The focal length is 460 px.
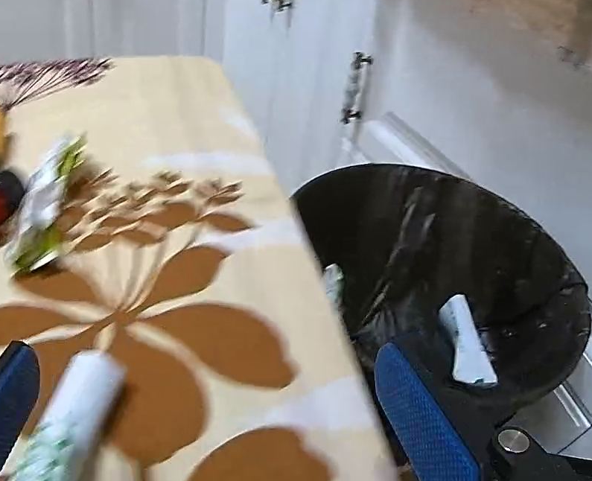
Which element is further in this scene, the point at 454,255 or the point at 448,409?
the point at 454,255

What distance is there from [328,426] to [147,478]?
0.065m

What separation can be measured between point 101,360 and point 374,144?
2.037ft

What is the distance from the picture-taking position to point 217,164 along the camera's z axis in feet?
0.859

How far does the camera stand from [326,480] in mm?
139

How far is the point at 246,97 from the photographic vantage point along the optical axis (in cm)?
111.2

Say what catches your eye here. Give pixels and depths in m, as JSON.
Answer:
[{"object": "white tube", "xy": [51, 462], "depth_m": 0.114}, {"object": "floral tablecloth", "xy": [208, 332], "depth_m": 0.176}]

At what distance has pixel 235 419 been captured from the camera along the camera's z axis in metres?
0.151

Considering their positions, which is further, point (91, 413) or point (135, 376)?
point (135, 376)

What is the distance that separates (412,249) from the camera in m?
0.466

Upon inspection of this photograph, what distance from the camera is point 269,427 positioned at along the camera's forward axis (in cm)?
15.1

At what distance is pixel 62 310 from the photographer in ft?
0.556

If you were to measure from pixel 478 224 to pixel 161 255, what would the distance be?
1.178 feet

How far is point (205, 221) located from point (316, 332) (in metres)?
0.080

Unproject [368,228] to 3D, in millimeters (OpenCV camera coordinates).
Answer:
(74, -11, 463)

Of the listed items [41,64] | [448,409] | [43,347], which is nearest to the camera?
[448,409]

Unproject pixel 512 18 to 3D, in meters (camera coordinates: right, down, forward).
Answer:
(0.214, -0.201, 0.363)

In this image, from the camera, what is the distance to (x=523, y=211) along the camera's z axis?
0.476 m
